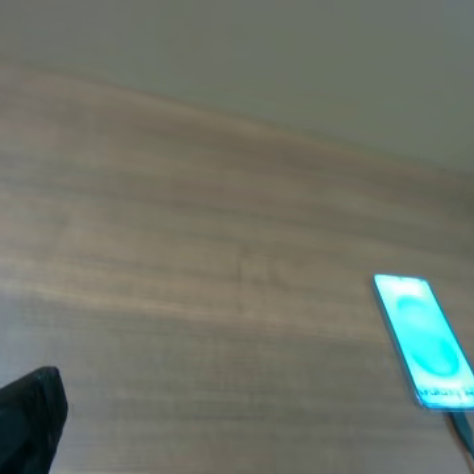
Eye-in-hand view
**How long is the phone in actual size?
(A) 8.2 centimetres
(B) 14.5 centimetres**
(B)

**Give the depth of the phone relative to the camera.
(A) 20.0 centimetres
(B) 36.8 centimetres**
(B)

